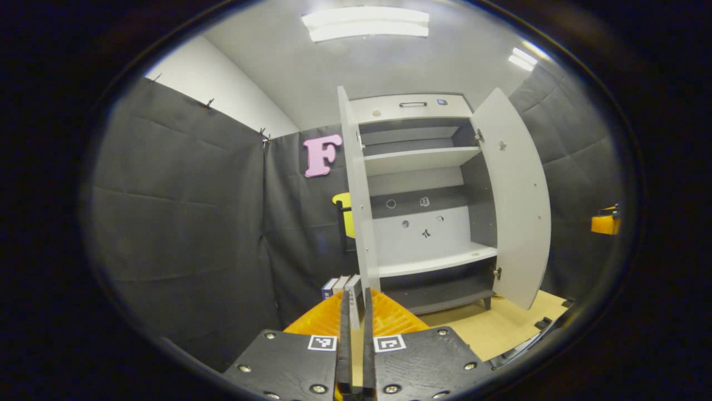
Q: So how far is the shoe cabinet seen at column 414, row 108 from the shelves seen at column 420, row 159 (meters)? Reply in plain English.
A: Estimated: 0.242 meters.
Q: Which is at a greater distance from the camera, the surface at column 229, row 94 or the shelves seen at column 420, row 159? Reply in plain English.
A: The surface at column 229, row 94 is deeper.
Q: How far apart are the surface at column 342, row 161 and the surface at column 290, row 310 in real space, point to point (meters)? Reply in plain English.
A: 1.319 meters
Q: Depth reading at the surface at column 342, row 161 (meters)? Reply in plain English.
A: Its depth is about 1.150 meters.
